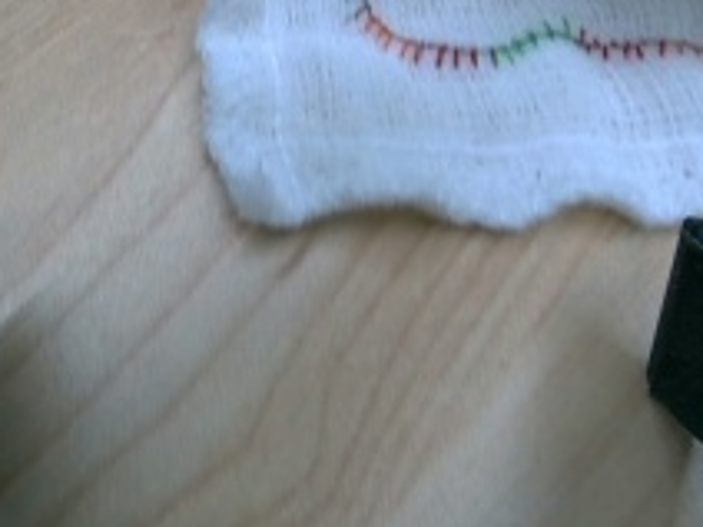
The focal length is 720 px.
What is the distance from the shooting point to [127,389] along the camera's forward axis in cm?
9.2

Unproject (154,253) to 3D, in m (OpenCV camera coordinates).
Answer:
(-0.028, -0.001, 0.100)

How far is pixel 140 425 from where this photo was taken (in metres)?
0.09

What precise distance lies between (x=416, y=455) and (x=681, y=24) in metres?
0.08

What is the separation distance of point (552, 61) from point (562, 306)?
0.136 ft

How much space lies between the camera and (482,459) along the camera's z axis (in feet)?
0.31

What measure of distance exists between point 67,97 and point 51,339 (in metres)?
0.04

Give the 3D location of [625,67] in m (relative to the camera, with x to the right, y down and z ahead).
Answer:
(0.043, -0.031, 0.122)

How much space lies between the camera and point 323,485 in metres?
0.09

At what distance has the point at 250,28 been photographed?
11.4cm

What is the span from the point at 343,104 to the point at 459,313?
0.04m

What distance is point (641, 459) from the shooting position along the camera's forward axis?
9.7 centimetres

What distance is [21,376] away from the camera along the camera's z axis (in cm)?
9.1

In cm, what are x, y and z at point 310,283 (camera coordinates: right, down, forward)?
(-0.6, 0.3, 10.1)

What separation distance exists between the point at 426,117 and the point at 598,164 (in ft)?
0.09

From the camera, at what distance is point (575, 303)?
0.10m

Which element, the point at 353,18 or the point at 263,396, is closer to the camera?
the point at 263,396

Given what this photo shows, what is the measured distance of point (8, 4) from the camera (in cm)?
11.5

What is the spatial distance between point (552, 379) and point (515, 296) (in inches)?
0.49

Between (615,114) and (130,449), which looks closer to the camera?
(130,449)
